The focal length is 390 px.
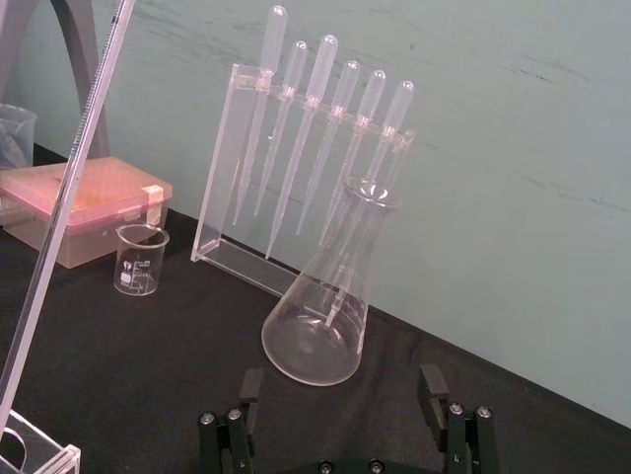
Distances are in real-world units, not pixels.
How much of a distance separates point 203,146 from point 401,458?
628 mm

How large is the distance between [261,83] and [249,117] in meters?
0.035

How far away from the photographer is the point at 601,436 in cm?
35.7

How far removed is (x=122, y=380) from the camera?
0.826 ft

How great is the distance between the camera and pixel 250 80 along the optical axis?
12.97 inches

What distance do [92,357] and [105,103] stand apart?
2.229 ft

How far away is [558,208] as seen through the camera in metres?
0.563

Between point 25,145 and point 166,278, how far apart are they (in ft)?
0.734

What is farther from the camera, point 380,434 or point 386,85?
point 386,85

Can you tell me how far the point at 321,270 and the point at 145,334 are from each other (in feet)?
0.464

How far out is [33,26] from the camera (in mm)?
769

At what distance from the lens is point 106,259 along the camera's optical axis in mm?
352

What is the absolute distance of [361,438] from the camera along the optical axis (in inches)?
10.73

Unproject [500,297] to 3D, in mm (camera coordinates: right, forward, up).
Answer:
(295, 630, -89)

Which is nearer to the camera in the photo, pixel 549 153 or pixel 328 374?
pixel 328 374

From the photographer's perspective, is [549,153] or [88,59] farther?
[549,153]

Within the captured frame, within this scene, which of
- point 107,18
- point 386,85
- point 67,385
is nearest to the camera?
point 67,385

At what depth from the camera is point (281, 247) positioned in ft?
2.269

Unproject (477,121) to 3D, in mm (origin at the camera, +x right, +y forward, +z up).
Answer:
(230, 562, 177)

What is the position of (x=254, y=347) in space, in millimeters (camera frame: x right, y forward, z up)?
(-52, 316, -84)

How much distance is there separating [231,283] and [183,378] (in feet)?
0.401

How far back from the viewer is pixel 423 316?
68.4 centimetres

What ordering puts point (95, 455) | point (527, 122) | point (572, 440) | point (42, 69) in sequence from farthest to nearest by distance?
point (42, 69)
point (527, 122)
point (572, 440)
point (95, 455)
